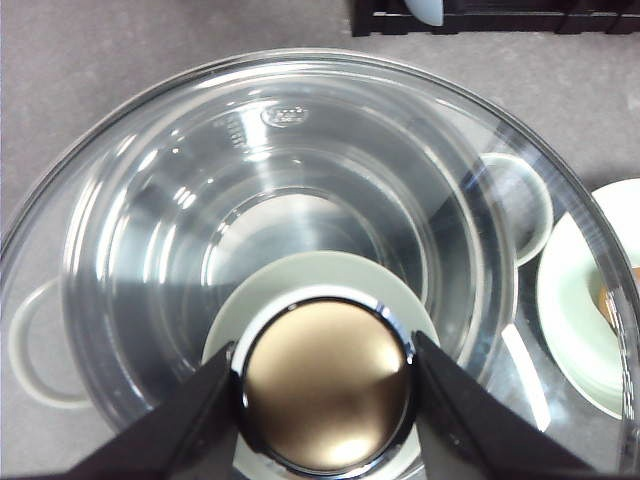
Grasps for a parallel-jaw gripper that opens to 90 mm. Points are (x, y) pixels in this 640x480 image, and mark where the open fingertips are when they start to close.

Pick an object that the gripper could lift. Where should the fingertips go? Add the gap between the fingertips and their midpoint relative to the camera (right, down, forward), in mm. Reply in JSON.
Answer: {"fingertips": [[34, 287], [95, 423]], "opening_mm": 90, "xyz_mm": [-161, 69, 273]}

